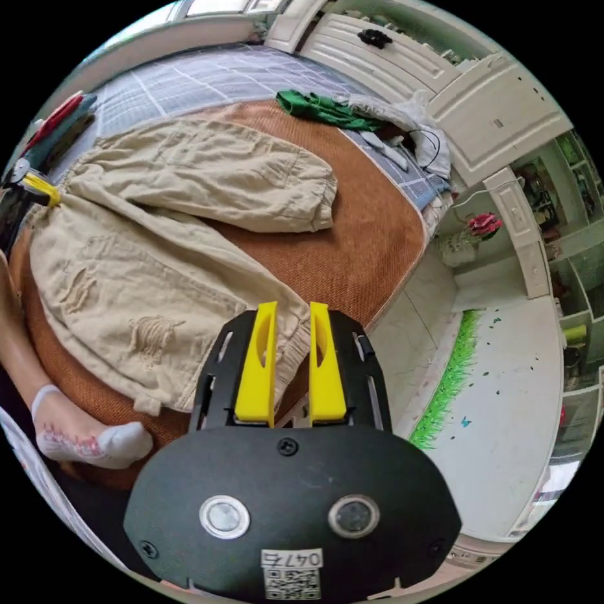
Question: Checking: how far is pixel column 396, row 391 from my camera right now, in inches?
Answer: 36

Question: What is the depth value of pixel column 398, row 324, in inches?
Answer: 39

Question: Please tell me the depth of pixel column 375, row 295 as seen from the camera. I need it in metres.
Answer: 0.31

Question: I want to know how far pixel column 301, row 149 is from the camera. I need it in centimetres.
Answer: 30

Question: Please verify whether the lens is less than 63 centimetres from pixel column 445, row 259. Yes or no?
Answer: no

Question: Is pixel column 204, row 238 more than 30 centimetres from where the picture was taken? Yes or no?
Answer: no

